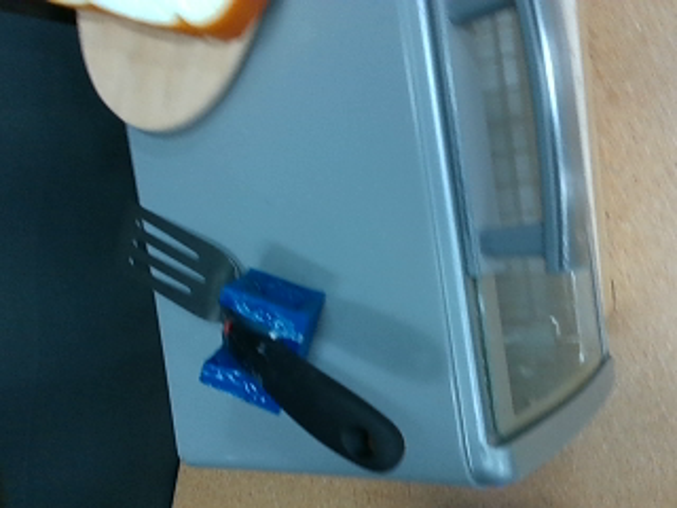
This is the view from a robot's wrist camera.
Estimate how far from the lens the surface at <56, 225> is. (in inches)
Roughly 20.0 inches

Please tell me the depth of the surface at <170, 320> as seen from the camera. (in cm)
Roughly 37.0 centimetres

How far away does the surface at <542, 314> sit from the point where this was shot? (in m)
Roughly 0.393 metres

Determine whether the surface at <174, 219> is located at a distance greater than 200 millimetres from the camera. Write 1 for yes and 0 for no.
1

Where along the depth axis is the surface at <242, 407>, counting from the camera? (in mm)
Roughly 352 millimetres

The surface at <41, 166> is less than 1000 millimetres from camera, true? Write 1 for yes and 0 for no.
1

